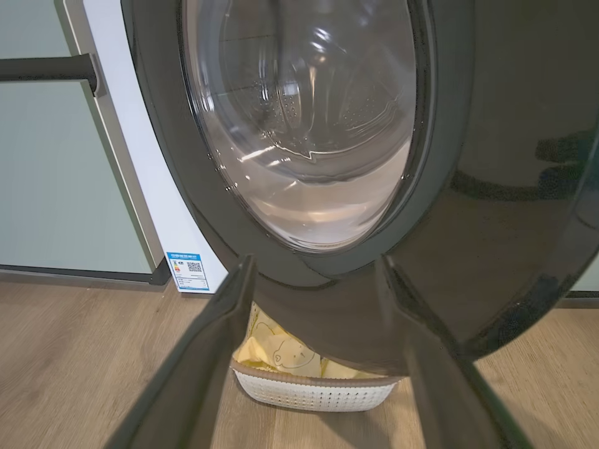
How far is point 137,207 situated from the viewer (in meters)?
0.567

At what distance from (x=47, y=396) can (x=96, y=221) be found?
331mm

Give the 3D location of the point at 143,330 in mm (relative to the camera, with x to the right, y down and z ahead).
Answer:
(-330, 226, 673)

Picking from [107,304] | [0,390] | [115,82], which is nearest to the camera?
[115,82]

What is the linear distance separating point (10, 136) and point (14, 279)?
51.4 cm

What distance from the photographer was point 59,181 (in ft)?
1.760

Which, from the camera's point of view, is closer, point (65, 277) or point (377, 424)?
point (377, 424)

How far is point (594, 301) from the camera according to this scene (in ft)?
2.291

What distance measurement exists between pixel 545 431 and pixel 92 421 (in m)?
0.767

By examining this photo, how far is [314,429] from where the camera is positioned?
0.499m

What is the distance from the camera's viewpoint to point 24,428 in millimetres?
522

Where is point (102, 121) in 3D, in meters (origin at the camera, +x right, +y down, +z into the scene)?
(-0.295, -0.155, 0.466)

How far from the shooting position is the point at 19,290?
2.556 feet

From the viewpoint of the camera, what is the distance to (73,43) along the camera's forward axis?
0.403 m

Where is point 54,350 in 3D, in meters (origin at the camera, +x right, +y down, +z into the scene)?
(-0.499, 0.258, 0.641)

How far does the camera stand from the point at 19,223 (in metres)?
0.605

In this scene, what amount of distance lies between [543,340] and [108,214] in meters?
0.911

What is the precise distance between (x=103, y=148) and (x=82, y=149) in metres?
0.035

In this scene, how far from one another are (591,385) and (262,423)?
0.622m

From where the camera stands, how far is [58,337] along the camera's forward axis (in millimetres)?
666

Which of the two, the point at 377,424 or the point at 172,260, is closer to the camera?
the point at 377,424

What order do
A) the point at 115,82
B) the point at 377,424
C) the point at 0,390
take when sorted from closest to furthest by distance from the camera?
the point at 115,82
the point at 377,424
the point at 0,390
